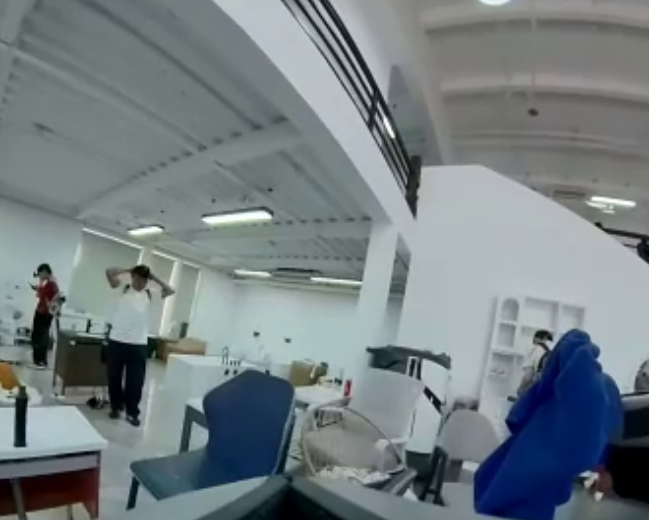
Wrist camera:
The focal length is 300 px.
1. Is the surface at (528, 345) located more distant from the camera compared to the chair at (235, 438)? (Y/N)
Y
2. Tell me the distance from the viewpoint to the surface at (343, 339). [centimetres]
569.1 centimetres
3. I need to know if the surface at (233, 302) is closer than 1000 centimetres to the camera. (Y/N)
Y
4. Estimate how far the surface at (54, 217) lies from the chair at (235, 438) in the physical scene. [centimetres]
595.7 centimetres
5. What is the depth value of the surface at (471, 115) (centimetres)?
611.6 centimetres
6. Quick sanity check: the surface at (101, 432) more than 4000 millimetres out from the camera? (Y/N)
N
